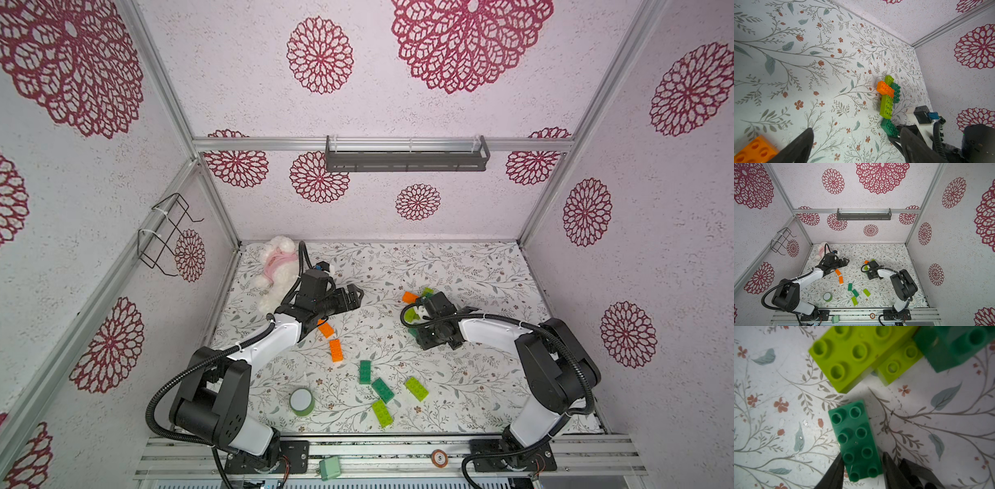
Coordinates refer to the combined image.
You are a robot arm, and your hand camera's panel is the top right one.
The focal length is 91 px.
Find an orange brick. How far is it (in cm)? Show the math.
Location: (885, 89)
Edges: (877, 84), (893, 97)
Size in the image = sqrt((893 - 877)^2 + (97 - 84)^2) = 21 px
Real size ≈ 7.1 cm
Depth = focal length * real size / size in the image = 91 * 7.1 / 21 = 30.8 cm
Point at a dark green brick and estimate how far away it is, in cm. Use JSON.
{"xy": [896, 92], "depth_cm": 33.2}
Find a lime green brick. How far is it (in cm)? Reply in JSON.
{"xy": [886, 107], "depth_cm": 28.4}
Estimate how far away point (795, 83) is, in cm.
19.6
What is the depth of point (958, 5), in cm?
45.8
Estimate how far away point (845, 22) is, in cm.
33.3
